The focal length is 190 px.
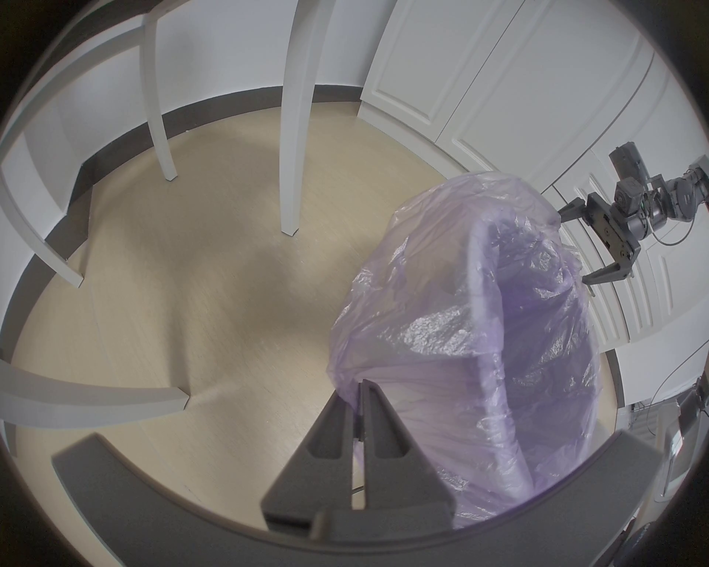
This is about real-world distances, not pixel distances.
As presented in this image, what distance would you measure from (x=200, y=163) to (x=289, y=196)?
1.193ft

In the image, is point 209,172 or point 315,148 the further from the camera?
point 315,148

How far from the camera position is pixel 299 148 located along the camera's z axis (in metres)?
0.200

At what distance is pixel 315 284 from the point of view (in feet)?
1.037

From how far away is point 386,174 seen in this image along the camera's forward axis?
0.527 m

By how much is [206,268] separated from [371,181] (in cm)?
44.8

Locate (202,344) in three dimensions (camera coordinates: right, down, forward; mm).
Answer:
(-219, 86, 226)

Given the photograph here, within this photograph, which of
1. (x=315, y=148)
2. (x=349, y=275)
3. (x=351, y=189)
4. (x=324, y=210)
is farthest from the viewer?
(x=315, y=148)

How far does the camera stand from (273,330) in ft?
0.875

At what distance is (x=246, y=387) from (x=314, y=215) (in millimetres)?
330

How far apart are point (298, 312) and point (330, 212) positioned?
227mm

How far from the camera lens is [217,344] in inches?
9.18

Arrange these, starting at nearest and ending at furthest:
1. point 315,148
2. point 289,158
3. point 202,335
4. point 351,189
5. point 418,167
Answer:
point 289,158, point 202,335, point 351,189, point 315,148, point 418,167

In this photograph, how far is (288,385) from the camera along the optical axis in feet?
0.794

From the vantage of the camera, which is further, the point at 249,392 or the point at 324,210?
the point at 324,210

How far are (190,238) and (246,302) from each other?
176mm

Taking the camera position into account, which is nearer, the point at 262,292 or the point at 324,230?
the point at 262,292

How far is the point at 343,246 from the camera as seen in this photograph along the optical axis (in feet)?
1.197

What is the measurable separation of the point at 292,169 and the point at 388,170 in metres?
0.430

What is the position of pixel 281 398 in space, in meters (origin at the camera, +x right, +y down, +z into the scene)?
(-0.099, 0.156, 0.232)

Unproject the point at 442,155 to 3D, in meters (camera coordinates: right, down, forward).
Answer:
(0.338, -0.492, 0.598)

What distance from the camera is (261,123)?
1.639 ft

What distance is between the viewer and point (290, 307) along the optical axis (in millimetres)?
288
